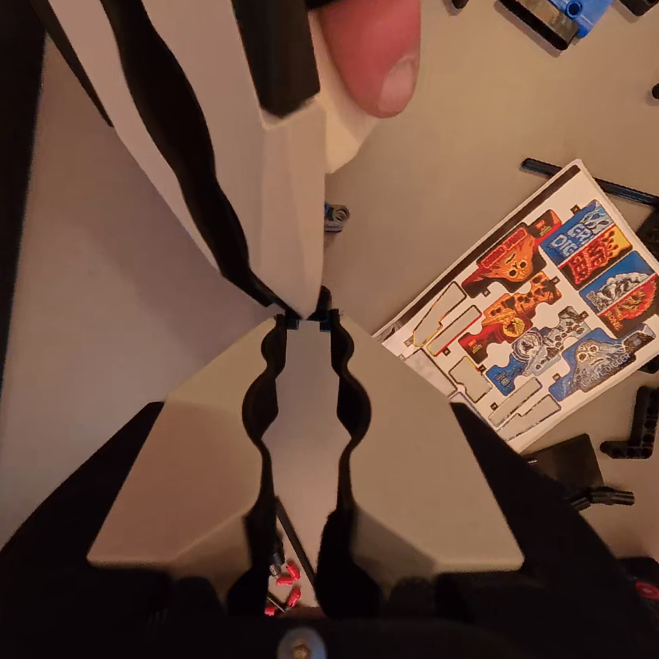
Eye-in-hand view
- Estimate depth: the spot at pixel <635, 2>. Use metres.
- About 0.215 metres from the camera.
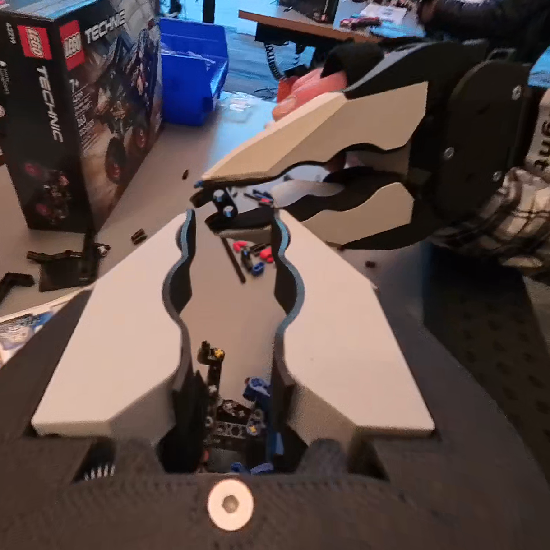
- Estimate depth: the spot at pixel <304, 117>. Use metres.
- About 0.142 metres from the camera.
